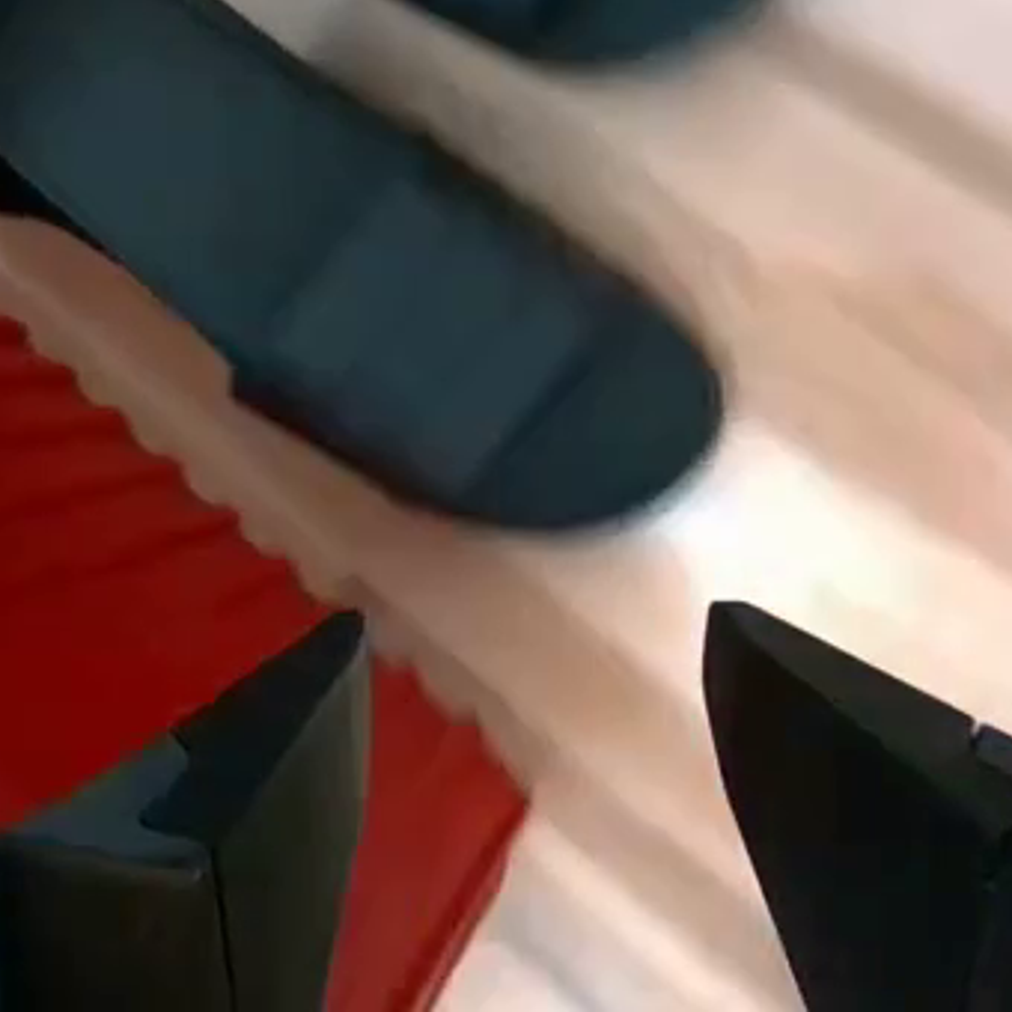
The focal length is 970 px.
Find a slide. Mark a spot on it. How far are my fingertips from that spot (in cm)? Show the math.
Where the fingertips would meet: pixel (548, 653), depth ≈ 11.0 cm
Slide: pixel (305, 239), depth ≈ 27.8 cm
Forward = object depth - fingertip depth = 27.8 - 11.0 = 16.8 cm
Right of the fingertips ≈ -5.4 cm
Down from the fingertips ≈ -9.0 cm
Straight-line distance = √(forward² + right² + down²) = √(16.8² + (-5.4)² + (-9.0)²) = 19.8 cm
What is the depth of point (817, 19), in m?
0.283
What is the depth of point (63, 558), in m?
0.291
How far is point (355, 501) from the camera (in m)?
0.371
